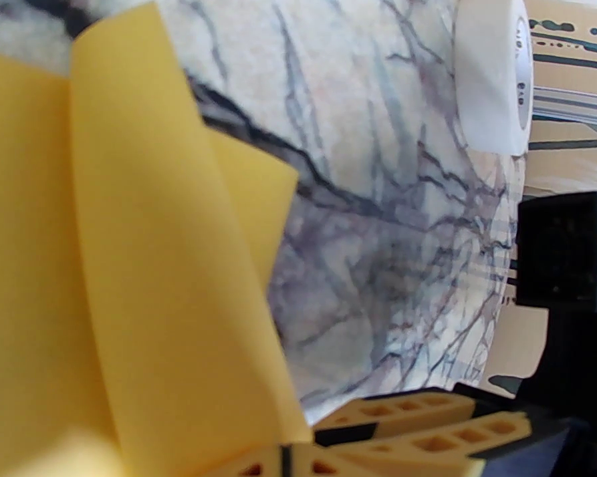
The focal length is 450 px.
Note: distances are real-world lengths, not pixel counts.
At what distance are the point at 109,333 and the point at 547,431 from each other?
109mm

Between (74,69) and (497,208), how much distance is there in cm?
41.8

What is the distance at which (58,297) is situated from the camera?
7.7cm

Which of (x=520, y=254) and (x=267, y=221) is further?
(x=520, y=254)

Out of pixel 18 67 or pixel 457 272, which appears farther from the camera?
pixel 457 272

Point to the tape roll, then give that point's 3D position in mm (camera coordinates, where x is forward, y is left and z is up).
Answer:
(491,73), at (227, -112, 96)

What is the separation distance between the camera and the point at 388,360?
0.23m

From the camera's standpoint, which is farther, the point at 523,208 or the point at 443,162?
the point at 443,162

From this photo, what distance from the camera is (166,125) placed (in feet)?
0.22

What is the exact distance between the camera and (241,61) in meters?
0.11

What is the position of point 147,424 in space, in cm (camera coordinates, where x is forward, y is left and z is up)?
(7.5, 2.8, -3.5)

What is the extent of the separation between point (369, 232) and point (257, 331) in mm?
108

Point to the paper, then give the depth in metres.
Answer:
(64, 287), 0.078 metres

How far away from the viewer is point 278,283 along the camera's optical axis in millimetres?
136

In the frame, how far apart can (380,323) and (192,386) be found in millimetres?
144

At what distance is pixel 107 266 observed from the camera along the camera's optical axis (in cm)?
6.9

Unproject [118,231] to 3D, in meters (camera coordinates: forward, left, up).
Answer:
(0.068, 0.029, 0.001)

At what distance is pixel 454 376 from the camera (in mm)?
391

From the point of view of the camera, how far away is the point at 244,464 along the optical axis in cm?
7.7
